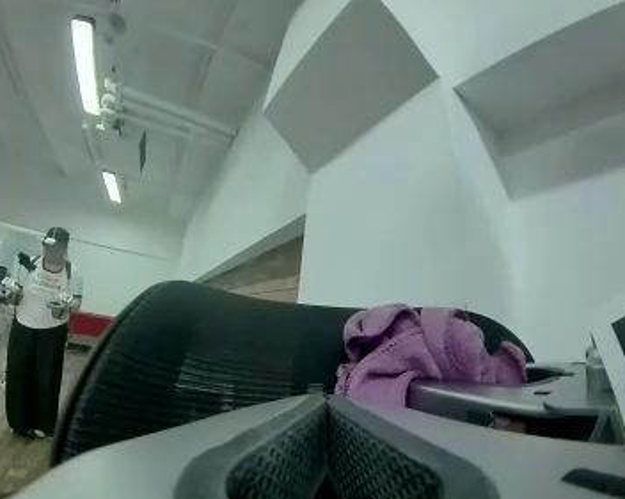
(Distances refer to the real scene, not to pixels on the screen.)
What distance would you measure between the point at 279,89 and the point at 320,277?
467 millimetres

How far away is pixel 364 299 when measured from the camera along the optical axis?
0.45m

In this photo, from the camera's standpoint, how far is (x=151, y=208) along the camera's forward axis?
4.51m

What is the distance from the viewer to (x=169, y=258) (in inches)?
178.36

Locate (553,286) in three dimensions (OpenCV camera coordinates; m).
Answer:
(0.386, 0.055, 0.336)

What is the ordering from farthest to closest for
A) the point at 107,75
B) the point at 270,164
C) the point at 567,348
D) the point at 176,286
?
1. the point at 107,75
2. the point at 270,164
3. the point at 567,348
4. the point at 176,286

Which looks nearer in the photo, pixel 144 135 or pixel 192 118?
pixel 192 118

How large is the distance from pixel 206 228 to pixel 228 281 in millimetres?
860

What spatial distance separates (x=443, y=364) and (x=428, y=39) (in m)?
0.54

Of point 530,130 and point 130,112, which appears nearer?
point 530,130

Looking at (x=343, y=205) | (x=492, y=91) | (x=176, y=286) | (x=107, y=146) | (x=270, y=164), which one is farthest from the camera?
(x=107, y=146)

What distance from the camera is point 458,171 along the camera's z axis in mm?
341

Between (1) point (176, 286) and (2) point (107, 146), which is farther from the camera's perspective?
(2) point (107, 146)

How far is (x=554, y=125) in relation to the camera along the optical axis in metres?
0.37

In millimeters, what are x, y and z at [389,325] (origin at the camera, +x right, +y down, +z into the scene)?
(57, 57, 188)

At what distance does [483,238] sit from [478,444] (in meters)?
0.35

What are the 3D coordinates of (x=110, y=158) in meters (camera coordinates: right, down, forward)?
(-2.598, -1.194, 2.953)

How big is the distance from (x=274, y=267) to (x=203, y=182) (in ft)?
10.18

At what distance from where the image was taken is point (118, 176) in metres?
3.62

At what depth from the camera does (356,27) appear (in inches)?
16.26

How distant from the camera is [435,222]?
36.1 cm

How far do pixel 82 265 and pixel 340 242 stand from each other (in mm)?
5263

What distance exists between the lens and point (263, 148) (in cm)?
151.7
